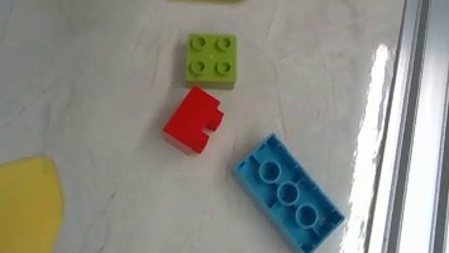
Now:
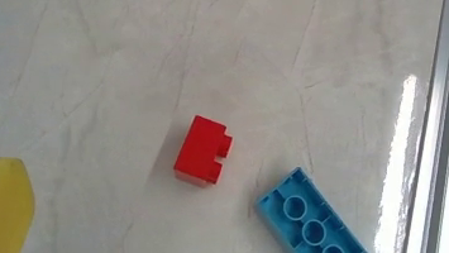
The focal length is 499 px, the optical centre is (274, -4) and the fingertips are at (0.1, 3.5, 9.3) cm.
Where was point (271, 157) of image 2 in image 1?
[246, 125]
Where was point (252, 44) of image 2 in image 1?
[226, 18]
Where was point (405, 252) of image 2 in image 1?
[373, 209]
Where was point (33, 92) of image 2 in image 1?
[10, 71]
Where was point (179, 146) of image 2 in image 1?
[165, 120]
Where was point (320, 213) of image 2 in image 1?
[294, 175]
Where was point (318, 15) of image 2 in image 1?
out of view
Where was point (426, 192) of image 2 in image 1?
[393, 153]
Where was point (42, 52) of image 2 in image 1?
[17, 31]
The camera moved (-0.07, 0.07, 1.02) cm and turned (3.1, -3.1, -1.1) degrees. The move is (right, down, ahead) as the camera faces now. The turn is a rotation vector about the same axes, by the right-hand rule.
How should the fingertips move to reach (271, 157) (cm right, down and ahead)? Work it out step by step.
In image 1: (246, 125)
Lens distortion: small
With the camera's turn undone = (246, 125) rotated by (-3.1, 3.1, 1.1) degrees = (270, 154)
Disparity in y = 154 - 157 = -3 px, too small to triangulate
Estimated depth ≈ 30.4 cm
Right of the camera = (x - centre x) * depth / focal length = (271 - 274) * 30.4 / 499 = -0.2 cm
Down from the camera = (y - centre y) * depth / focal length = (157 - (-4)) * 30.4 / 499 = 9.8 cm
Offset = (right, down, depth) - fingertips = (-0.2, 9.8, 30.4) - (0.1, 3.5, 9.3) = (-0.3, 6.3, 21.1) cm
Would closing now pinch that exact spot? no
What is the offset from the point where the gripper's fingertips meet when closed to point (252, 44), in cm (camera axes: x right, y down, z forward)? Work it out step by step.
In image 1: (226, 18)
Lens distortion: small
With the camera's turn undone = (226, 18) rotated by (-3.1, 3.1, 1.1) degrees = (252, 44)
Disparity in x = 252 - 252 = 0 px, too small to triangulate
Estimated depth ≈ 33.9 cm
Right of the camera = (x - centre x) * depth / focal length = (252 - 274) * 33.9 / 499 = -1.5 cm
Down from the camera = (y - centre y) * depth / focal length = (44 - (-4)) * 33.9 / 499 = 3.3 cm
Offset = (right, down, depth) - fingertips = (-1.5, 3.3, 33.9) - (0.1, 3.5, 9.3) = (-1.6, -0.2, 24.6) cm
Would closing now pinch that exact spot? no
